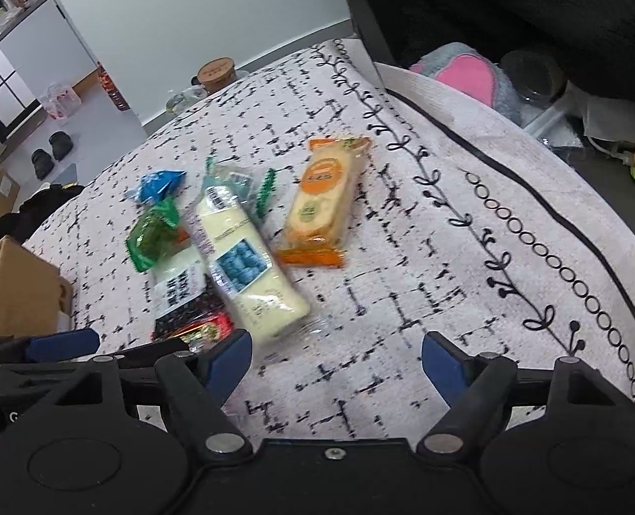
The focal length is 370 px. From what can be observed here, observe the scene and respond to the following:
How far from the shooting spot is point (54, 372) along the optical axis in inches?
4.58

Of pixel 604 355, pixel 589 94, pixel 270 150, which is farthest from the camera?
pixel 270 150

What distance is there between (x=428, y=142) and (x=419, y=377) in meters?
0.177

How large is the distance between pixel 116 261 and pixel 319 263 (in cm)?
22.6

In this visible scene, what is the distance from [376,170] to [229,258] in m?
0.123

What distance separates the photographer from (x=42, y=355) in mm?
184

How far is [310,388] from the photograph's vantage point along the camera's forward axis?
8.72 inches

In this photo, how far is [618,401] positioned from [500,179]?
0.203 m

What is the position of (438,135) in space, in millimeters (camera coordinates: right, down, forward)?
(95, -97, 273)

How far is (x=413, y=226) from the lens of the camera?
23.5cm

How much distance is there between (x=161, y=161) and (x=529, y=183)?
1.178ft

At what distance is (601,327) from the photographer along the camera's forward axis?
15.8 cm

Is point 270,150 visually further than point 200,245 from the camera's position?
Yes

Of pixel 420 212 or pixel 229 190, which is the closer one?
pixel 420 212

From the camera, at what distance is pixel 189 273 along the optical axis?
0.855 feet

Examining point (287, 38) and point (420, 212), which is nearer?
point (420, 212)

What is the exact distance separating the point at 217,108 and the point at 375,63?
0.191 metres

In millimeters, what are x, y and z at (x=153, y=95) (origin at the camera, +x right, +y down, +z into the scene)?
(-642, -619, 1246)

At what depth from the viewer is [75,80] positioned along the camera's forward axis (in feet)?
6.315

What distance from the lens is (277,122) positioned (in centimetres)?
35.0

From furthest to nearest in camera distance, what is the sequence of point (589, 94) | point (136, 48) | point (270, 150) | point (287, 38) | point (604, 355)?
1. point (287, 38)
2. point (136, 48)
3. point (270, 150)
4. point (589, 94)
5. point (604, 355)

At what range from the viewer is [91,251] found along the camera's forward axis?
1.183ft

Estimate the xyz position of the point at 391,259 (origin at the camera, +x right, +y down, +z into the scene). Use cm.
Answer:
(4.9, 0.2, 24.1)
